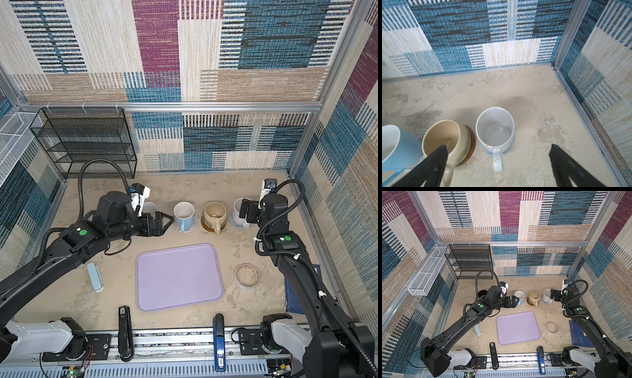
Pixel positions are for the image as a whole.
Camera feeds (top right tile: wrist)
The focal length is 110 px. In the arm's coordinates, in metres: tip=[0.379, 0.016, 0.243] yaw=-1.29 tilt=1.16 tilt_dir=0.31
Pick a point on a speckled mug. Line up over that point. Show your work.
Speckled mug: at (494, 129)
Spot straight below the gripper: (503, 174)
Error right in the picture ≈ -0.024 m
Error up in the picture ≈ 0.103 m
Picture right, in the arm's axes = (cos(yaw), sin(yaw)) = (cos(-1.29), sin(-1.29)) = (0.277, -0.961)
Picture up, in the arm's axes = (-sin(yaw), cos(yaw)) = (0.961, 0.277)
Move = error right × picture right + error up × picture up = -0.024 × (0.277, -0.961) + 0.103 × (0.961, 0.277) = (0.092, 0.052) m
Goal = tip + move = (0.379, 0.016) + (0.092, 0.052) = (0.471, 0.068) m
Length of the move = √(0.092² + 0.052²) = 0.106 m
Already lined up (within 0.02 m)? 0.106 ≥ 0.02, so no
